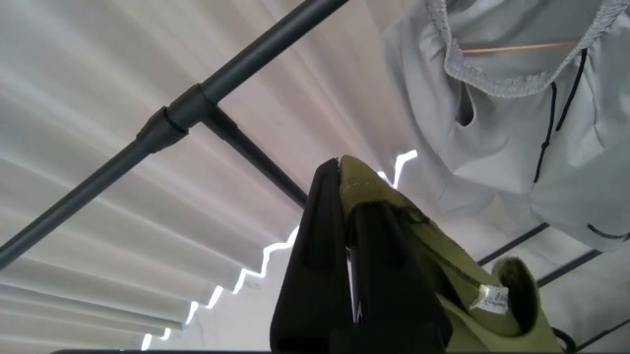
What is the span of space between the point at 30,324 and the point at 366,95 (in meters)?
1.510

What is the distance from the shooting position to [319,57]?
93.0 centimetres

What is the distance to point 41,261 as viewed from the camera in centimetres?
103.4

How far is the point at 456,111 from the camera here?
49.6 cm

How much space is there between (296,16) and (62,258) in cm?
118.5

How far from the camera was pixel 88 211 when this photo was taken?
3.220 ft

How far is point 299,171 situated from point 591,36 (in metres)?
0.996

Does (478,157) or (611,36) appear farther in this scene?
(478,157)

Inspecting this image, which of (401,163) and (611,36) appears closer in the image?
(611,36)

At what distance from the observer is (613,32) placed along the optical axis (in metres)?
0.328

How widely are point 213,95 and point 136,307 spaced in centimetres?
139.6

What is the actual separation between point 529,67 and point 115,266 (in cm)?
135.8

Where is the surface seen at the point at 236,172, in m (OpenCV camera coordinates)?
(-0.263, -0.019, 1.116)

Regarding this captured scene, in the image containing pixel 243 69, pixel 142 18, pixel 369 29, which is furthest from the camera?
pixel 369 29

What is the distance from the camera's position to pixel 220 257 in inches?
54.30

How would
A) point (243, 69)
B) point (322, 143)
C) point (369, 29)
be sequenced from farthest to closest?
point (322, 143) > point (369, 29) > point (243, 69)

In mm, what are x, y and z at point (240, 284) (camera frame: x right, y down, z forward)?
(-343, 513, 1531)

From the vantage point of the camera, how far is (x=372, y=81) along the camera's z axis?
107.5cm

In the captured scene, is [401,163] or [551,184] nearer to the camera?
[551,184]

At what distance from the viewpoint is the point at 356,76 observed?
1.029 meters

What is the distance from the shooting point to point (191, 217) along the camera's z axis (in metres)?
1.181

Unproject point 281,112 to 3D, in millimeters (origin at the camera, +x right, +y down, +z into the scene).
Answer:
(-99, -209, 1016)

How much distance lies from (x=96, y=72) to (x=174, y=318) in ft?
4.092
